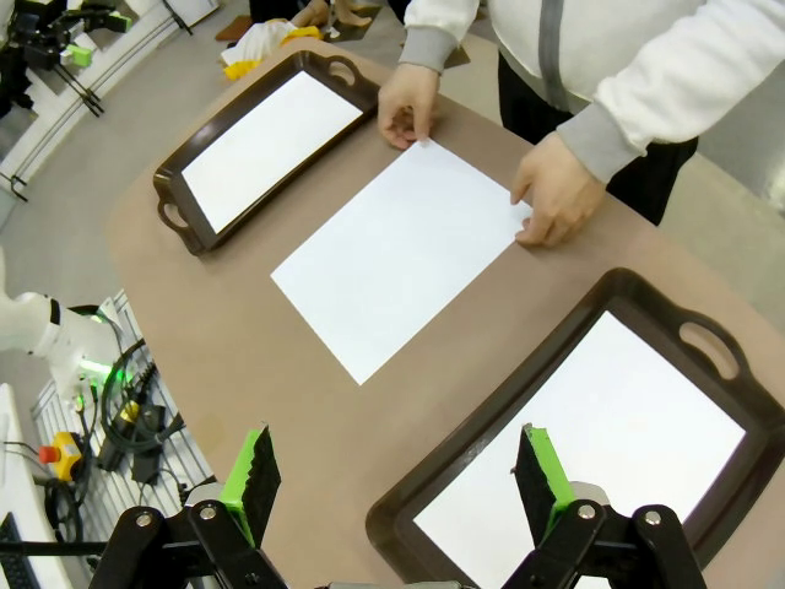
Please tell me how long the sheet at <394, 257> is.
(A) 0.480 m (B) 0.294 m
(B)
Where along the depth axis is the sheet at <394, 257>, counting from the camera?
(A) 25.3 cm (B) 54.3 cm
(B)
